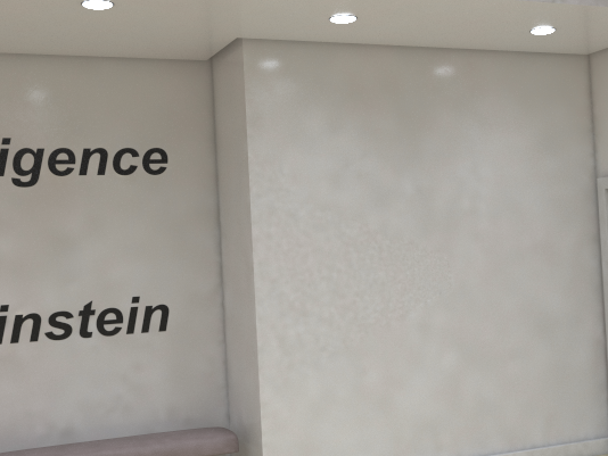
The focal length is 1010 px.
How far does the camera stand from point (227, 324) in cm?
831

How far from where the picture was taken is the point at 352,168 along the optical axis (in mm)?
7930

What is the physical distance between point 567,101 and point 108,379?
4500 mm

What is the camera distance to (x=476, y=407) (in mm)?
8217

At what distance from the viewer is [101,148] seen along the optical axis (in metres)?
8.11

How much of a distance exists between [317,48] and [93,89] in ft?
5.88

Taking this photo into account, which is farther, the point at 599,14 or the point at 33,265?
the point at 33,265

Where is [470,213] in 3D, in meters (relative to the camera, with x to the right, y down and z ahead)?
(1.38, -0.12, 8.29)

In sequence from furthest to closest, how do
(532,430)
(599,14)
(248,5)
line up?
(532,430)
(599,14)
(248,5)

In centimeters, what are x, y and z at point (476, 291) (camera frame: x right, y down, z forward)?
(143, 53, 828)

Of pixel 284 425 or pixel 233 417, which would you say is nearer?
pixel 284 425

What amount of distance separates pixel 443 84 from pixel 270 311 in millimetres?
2368

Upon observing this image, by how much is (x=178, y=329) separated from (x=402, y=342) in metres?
1.81

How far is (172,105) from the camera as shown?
8326 millimetres

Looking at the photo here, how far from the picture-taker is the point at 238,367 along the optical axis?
8056 millimetres

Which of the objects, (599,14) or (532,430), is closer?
(599,14)

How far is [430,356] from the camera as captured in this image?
8.10 meters

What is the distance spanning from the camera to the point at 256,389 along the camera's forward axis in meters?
7.64

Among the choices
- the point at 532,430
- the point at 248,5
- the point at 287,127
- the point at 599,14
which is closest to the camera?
the point at 248,5

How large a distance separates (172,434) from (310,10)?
334 centimetres

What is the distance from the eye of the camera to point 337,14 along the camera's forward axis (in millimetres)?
6970

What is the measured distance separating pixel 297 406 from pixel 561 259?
2.68 metres

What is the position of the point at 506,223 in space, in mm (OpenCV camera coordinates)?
(1703, -38, 8407)
